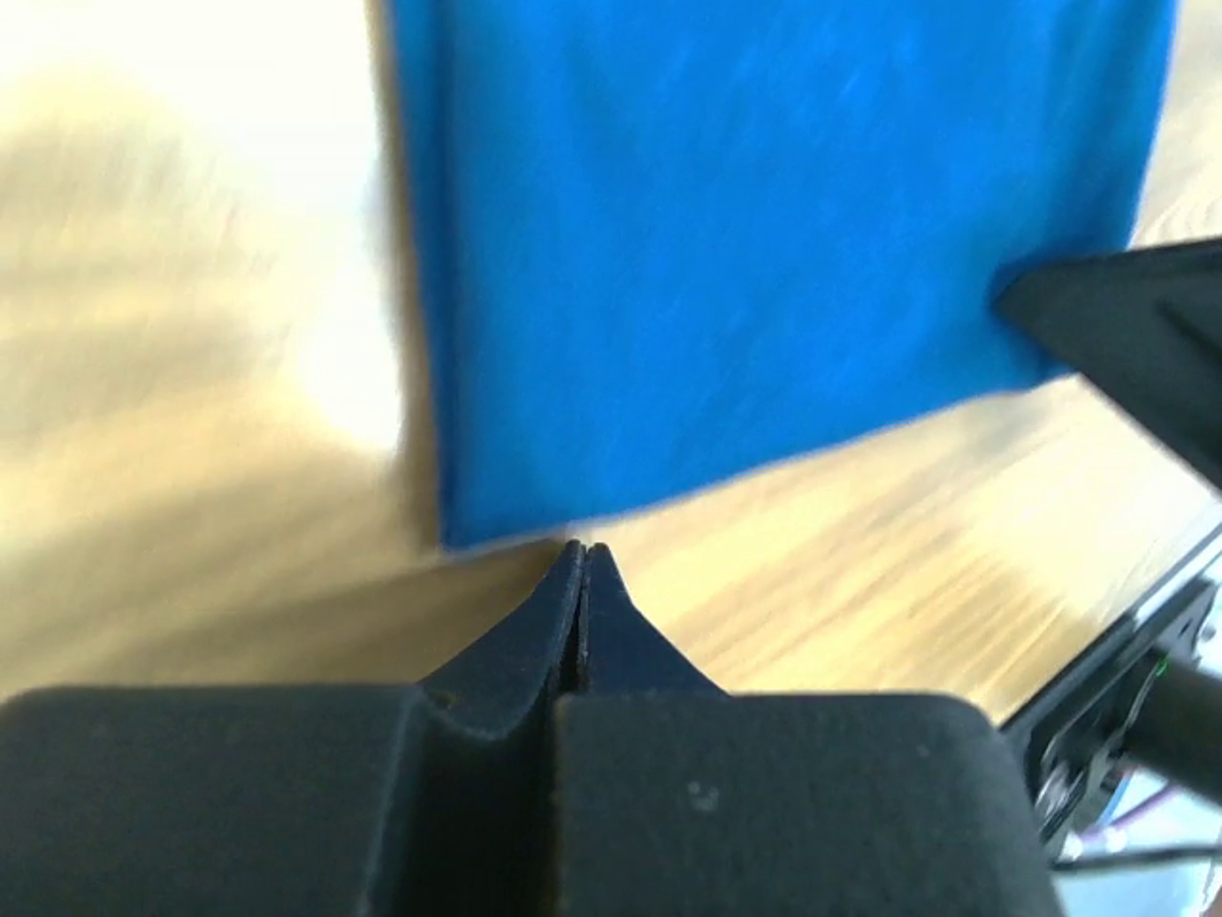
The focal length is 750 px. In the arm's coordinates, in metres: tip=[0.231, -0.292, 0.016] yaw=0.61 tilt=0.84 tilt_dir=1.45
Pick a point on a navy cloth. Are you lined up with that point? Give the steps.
Navy cloth: at (722, 230)
Spot straight below the gripper: (569, 553)
Offset right in the image ≈ 0.036 m
Offset up in the image ≈ 0.064 m
Image right, in the arm's axes = (cos(yaw), sin(yaw)) = (cos(0.61), sin(0.61)) = (0.820, 0.573)
Image up, in the arm's axes = (-sin(yaw), cos(yaw)) = (-0.573, 0.820)
Move = offset right × image right + offset up × image up = 0.036 × (0.820, 0.573) + 0.064 × (-0.573, 0.820) = (-0.007, 0.073) m
New position = tip + move = (0.231, -0.292) + (-0.007, 0.073) = (0.224, -0.219) m
Distance to move = √((-0.007)² + 0.073²) = 0.073 m
Lined up (within 0.02 m)? 0.073 ≥ 0.02, so no
